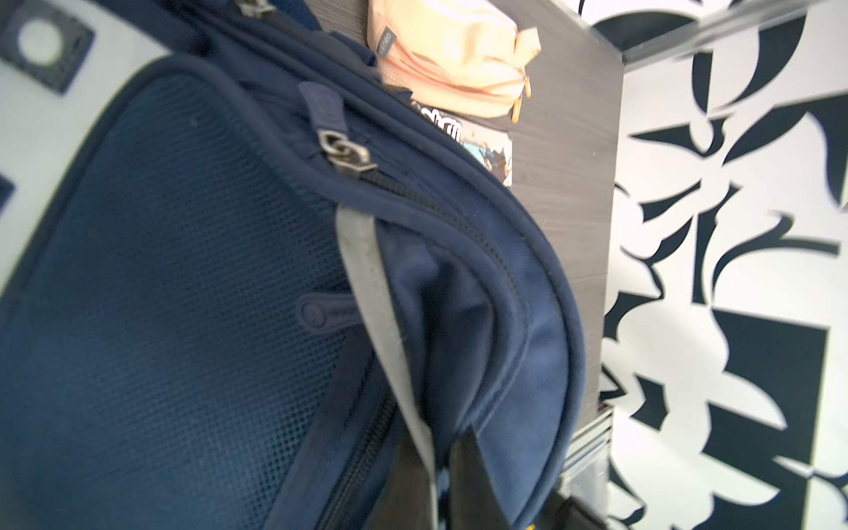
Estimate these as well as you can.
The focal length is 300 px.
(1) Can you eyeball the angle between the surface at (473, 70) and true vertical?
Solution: 75 deg.
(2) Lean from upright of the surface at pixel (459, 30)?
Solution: 67 deg.
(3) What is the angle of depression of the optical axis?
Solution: 55 deg.
